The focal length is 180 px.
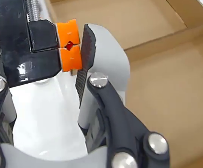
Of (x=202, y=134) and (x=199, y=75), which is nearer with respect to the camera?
(x=202, y=134)

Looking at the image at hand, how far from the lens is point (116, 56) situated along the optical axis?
10.2 centimetres

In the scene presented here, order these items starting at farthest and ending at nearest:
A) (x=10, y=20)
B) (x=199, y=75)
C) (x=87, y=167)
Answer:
1. (x=199, y=75)
2. (x=10, y=20)
3. (x=87, y=167)

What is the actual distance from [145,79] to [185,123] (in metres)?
0.102

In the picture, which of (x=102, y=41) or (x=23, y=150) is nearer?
(x=102, y=41)

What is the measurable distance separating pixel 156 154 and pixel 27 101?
31.4 centimetres

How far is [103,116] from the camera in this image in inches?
3.26

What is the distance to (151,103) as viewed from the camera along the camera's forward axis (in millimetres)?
386

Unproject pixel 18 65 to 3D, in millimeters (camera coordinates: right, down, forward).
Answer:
(-51, -10, 104)

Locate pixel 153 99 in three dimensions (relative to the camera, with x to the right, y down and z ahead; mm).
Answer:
(98, 28, 389)

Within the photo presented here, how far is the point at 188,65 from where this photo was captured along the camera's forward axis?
0.424m

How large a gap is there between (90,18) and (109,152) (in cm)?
39.9

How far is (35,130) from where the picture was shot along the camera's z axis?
0.337 meters

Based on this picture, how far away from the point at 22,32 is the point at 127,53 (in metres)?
0.275

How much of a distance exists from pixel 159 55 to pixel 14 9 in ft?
1.208

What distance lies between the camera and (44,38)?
0.110 m

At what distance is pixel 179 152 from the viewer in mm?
370

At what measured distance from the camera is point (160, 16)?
45.8 cm

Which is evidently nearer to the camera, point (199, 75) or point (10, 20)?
point (10, 20)

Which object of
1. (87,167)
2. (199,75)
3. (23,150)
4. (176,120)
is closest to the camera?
(87,167)

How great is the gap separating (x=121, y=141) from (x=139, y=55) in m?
0.335

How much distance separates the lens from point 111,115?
3.21 inches

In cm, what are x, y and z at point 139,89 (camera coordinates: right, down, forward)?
(7.2, 1.0, 39.0)
